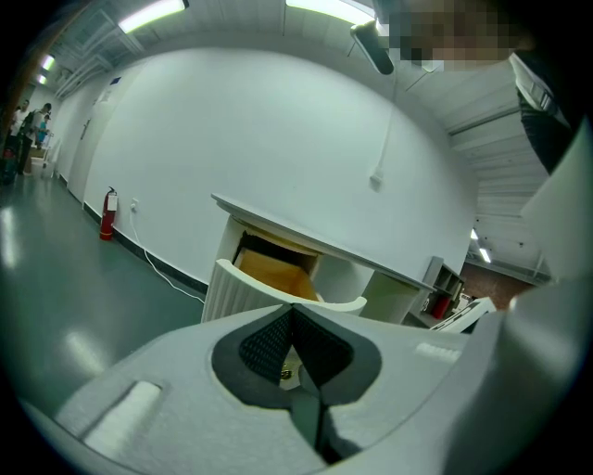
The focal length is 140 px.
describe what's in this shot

A fisheye wrist view shows dark gripper jaws in front of a white desk with an open drawer, in a white-walled room with a green floor, a red fire extinguisher by the wall and people in the background.

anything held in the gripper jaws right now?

No, nothing visible

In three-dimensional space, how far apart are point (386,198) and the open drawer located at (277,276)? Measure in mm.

Going straight from point (386,198) to the open drawer located at (277,276) covers 995 mm.

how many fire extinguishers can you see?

There is one fire extinguisher.

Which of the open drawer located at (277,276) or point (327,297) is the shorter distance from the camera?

Of the open drawer located at (277,276) and point (327,297), the shallower in depth is the open drawer located at (277,276).

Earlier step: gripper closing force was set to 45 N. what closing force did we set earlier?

45 N

